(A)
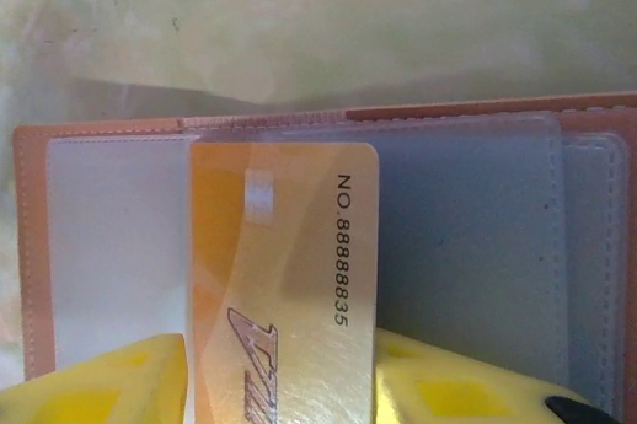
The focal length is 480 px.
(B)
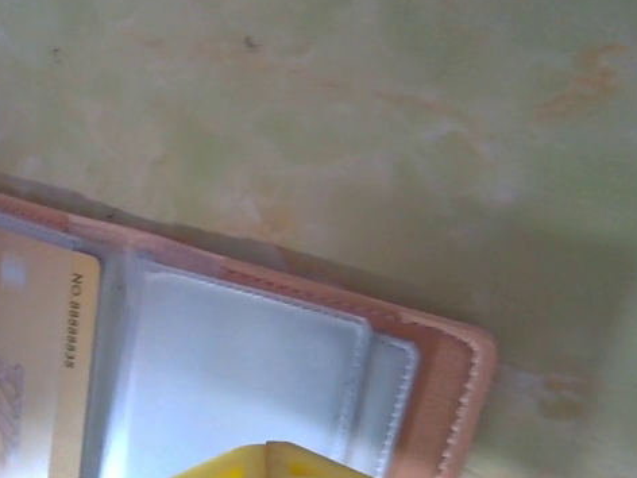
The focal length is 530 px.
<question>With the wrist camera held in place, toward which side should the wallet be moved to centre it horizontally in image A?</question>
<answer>Left</answer>
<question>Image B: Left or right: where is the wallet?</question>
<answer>Left</answer>
